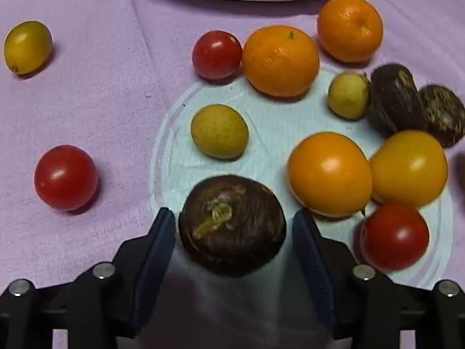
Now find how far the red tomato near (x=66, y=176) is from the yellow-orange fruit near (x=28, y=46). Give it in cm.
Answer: about 12 cm
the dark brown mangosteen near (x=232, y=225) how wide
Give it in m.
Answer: about 0.04 m
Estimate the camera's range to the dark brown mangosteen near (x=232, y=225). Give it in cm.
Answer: about 10 cm
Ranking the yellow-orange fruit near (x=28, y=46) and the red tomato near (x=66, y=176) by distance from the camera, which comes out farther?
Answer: the yellow-orange fruit
